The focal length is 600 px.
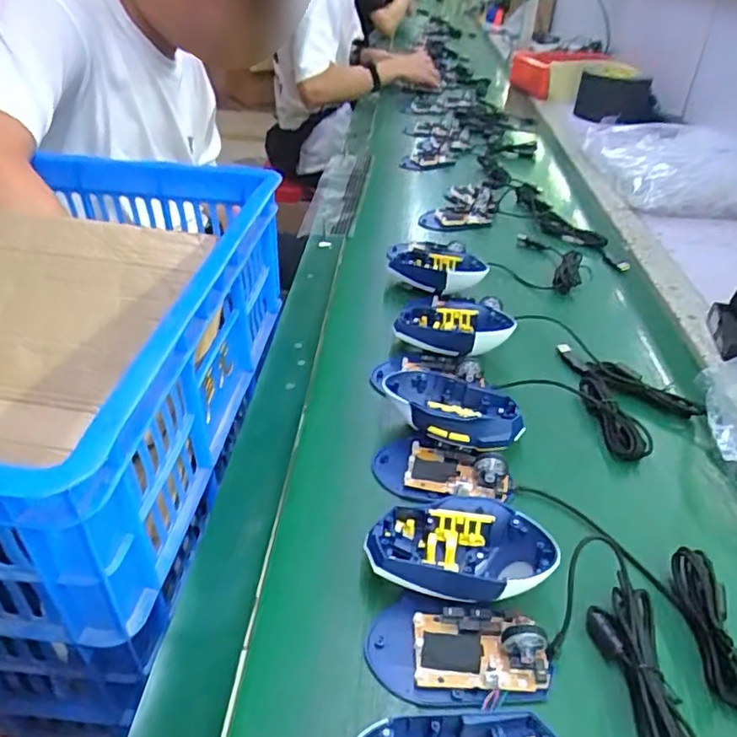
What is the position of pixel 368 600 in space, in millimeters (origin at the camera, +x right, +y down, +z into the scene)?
(0, 153, 394)

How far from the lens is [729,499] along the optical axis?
0.475 meters

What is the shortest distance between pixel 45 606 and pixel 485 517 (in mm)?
294

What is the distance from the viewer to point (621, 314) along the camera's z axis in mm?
782

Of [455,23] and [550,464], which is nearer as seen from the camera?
[550,464]

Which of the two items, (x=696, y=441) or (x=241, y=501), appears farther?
(x=696, y=441)

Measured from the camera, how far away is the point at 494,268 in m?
0.753

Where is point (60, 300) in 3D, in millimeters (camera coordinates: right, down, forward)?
(-269, -59, 521)

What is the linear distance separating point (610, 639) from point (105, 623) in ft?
1.050

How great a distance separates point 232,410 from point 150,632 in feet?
0.685

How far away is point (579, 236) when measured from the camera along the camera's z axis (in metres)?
0.836

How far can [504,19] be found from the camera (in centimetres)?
244.8

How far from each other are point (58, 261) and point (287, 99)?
110.8cm

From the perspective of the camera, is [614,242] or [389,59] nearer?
[614,242]

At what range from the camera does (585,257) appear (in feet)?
2.588

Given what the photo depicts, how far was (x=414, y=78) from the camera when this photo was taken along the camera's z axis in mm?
1499

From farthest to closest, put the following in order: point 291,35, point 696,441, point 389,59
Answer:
point 389,59, point 291,35, point 696,441

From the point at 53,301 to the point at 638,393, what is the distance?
21.13 inches

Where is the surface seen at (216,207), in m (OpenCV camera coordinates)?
(-0.169, -0.179, 0.661)

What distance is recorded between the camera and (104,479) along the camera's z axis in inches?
13.10

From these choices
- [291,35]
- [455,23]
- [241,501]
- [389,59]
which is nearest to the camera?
[241,501]

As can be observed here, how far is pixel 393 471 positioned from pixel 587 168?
0.892 meters

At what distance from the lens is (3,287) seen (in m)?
0.523
